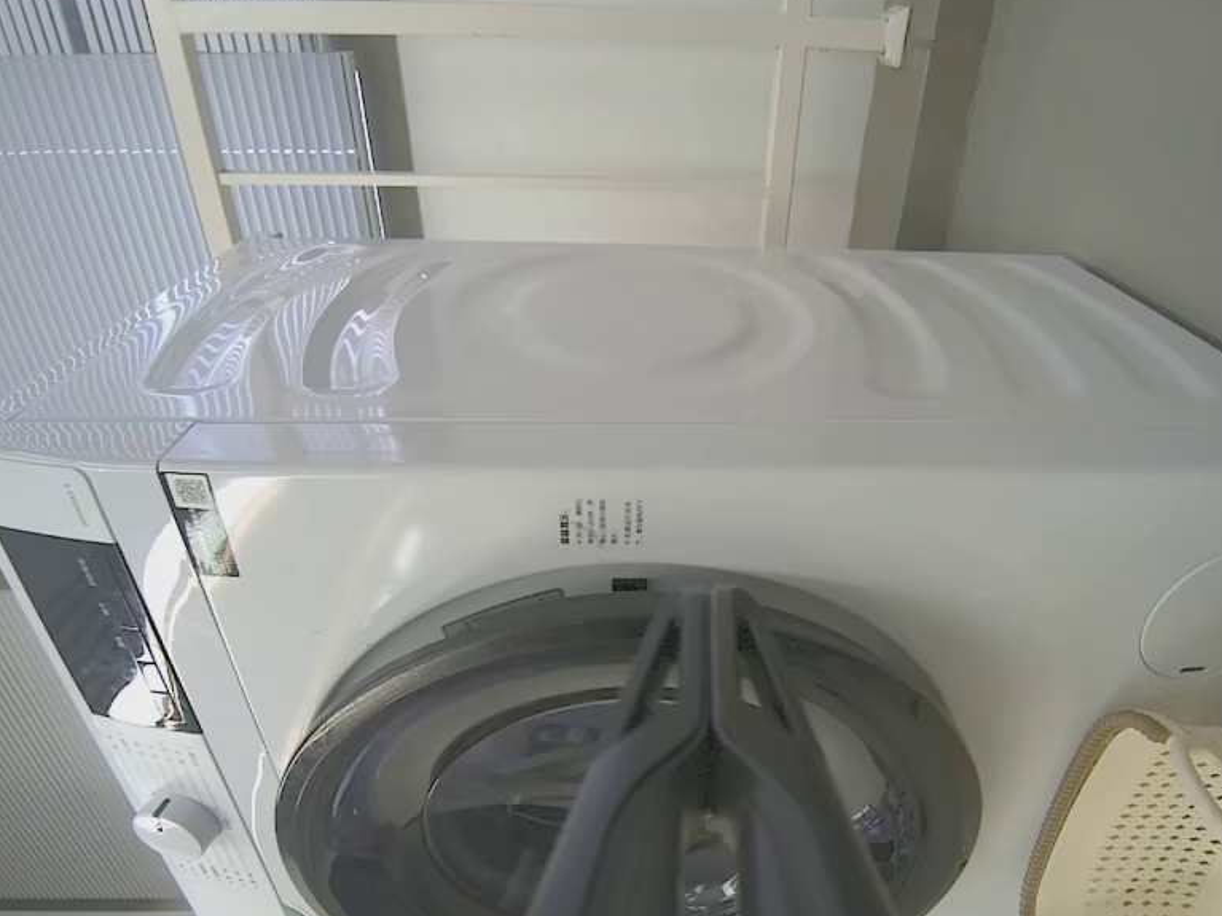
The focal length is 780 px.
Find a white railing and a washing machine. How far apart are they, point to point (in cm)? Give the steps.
White railing: at (787, 29), depth: about 101.5 cm
Washing machine: at (348, 499), depth: about 39.4 cm
Gap across the image: about 68.3 cm
Depth gap = 101.5 - 39.4 = 62.1 cm
Straight-line distance = sqrt(gap across the image^2 + depth gap^2) = sqrt(68.3^2 + 62.1^2) = 92.3 cm
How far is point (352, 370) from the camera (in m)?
0.474
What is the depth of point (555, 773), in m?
0.498
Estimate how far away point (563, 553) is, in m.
0.424
